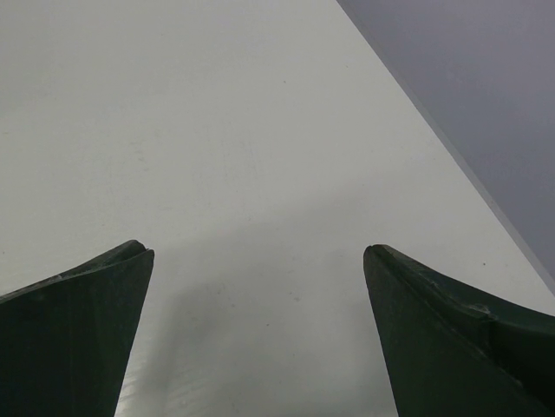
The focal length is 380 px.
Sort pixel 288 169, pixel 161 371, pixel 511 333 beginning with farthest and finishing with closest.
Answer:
pixel 288 169 → pixel 161 371 → pixel 511 333

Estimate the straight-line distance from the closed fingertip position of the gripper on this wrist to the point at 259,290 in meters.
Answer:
0.061

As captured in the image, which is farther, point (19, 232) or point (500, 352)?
point (19, 232)

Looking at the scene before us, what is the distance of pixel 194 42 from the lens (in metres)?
0.303

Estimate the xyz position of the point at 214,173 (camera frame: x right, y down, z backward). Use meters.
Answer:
(-0.041, -0.023, -0.240)

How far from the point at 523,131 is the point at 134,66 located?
0.281m

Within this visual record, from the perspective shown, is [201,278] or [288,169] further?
[288,169]

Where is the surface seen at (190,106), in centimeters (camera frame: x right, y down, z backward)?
(-6.3, -7.3, -26.6)

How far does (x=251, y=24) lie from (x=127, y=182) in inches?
7.50

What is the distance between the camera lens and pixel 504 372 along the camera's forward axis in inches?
2.61

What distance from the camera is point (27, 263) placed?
0.190m

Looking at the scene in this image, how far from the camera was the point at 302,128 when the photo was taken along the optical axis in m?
0.272

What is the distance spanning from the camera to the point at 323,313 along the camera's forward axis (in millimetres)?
204

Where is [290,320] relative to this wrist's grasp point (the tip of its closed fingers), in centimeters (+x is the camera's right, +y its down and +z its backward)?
(1.5, 4.1, -5.0)

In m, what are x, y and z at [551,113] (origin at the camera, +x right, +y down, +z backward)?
(0.174, -0.060, -0.242)

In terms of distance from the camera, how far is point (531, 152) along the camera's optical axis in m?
0.258

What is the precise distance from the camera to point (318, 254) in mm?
222

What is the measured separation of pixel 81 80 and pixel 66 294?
0.737 feet

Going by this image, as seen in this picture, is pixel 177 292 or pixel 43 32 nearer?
pixel 177 292

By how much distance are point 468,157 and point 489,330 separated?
0.260 metres

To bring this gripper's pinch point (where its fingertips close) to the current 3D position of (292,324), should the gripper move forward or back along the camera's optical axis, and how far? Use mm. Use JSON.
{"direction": "forward", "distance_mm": 49}

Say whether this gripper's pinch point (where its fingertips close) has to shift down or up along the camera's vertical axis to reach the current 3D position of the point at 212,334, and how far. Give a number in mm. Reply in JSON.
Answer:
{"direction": "down", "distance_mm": 46}

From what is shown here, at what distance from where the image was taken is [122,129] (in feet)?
0.804

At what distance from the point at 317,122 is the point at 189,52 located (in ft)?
0.389

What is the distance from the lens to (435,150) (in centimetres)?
28.2

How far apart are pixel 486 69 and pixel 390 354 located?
9.34 inches

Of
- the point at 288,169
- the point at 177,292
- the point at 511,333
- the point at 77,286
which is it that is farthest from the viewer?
the point at 288,169
